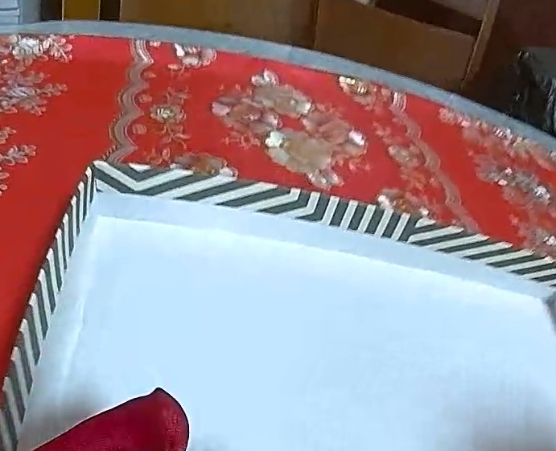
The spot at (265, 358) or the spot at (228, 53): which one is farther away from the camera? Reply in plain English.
Between the spot at (265, 358) and the spot at (228, 53), the object deeper in the scene is the spot at (228, 53).
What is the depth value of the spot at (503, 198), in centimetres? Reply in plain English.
The range from the camera to the spot at (503, 198) is 43.9 cm.
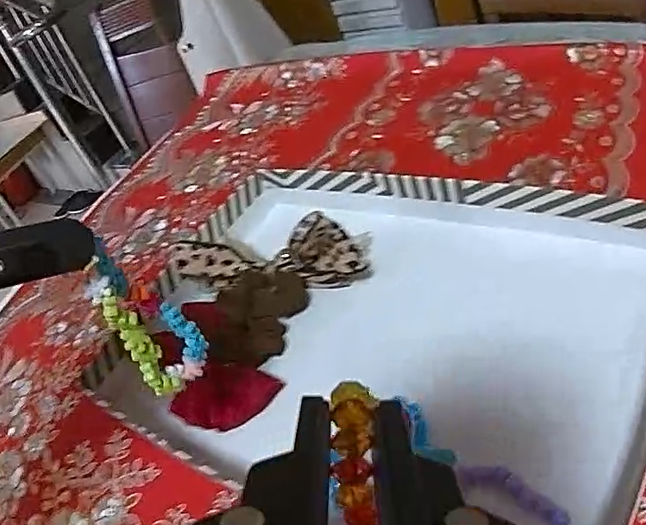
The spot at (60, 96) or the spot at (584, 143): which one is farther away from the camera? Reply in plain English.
Between the spot at (60, 96) and the spot at (584, 143), the object deeper in the scene is the spot at (60, 96).
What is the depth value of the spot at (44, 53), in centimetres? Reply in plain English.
The range from the camera to the spot at (44, 53) is 208.1 cm.
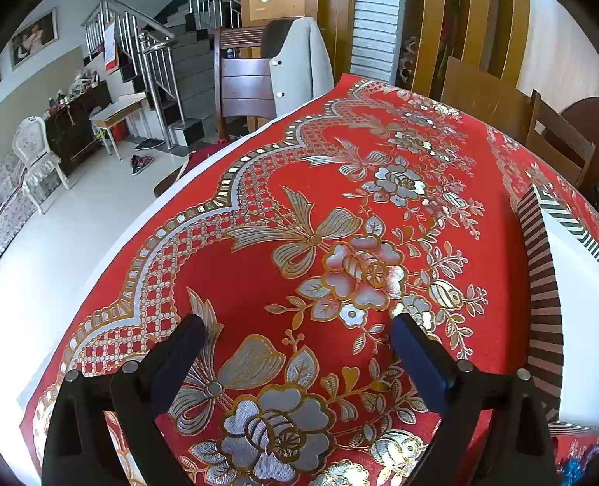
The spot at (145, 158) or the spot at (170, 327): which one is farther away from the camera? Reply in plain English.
Between the spot at (145, 158) and the spot at (170, 327), the object deeper in the scene is the spot at (145, 158).
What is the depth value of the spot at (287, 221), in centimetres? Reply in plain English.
The range from the camera to the spot at (287, 221) is 16.2 cm.
